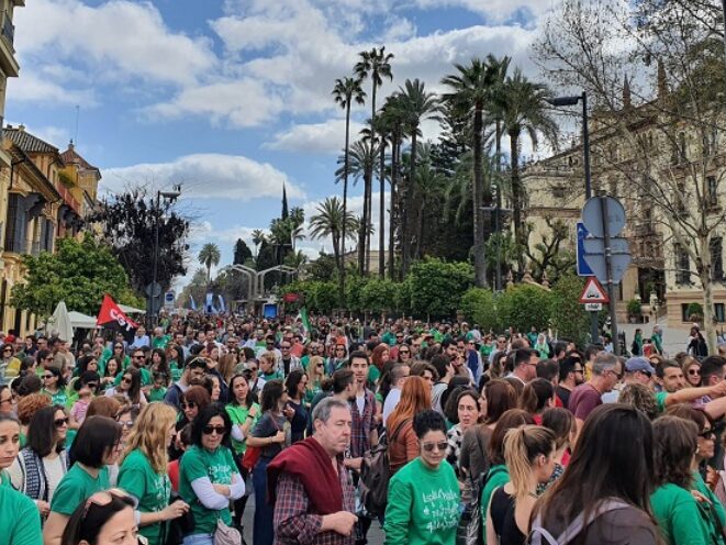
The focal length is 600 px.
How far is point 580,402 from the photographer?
550cm

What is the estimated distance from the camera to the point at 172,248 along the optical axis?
34.9m

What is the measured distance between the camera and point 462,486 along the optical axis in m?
4.44

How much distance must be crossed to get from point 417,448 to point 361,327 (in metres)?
29.9

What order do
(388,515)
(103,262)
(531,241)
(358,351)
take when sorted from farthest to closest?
(531,241) > (103,262) > (358,351) > (388,515)

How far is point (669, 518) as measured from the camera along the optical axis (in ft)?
8.68

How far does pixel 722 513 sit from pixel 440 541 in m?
1.55

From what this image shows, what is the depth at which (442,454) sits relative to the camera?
12.1 feet

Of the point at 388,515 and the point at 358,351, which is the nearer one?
the point at 388,515

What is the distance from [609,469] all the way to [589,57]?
16541mm

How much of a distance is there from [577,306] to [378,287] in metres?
26.5

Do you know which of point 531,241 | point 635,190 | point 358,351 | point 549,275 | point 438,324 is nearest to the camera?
point 358,351

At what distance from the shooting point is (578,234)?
9418 mm

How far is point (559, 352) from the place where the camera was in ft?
39.6

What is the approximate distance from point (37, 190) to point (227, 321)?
13.2 meters

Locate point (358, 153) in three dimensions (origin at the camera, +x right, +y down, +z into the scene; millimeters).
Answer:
(-380, -11678, 58309)

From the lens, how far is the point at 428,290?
38.9 meters

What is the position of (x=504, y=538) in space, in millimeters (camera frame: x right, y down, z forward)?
(713, 1336, 2973)

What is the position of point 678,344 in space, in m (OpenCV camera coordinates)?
(17.33, 3.95, 32.18)

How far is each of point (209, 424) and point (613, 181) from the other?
61.3ft

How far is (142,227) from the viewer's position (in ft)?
105

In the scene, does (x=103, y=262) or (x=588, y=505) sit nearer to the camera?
(x=588, y=505)

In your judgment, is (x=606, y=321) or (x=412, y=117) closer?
(x=606, y=321)
